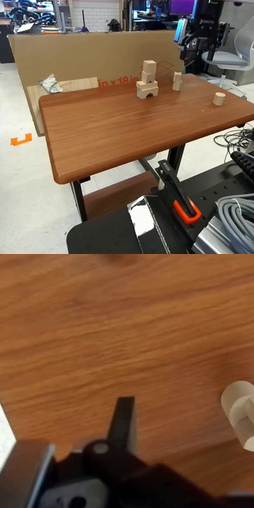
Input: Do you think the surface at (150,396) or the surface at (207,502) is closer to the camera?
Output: surface at (207,502)
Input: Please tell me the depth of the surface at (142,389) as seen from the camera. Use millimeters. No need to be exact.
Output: 272
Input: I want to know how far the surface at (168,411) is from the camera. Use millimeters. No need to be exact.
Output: 275
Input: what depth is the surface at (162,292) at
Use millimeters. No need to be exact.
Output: 248
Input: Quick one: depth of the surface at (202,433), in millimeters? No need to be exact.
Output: 278
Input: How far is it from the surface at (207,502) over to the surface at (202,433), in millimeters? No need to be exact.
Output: 198
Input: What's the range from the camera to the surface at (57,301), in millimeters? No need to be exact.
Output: 257
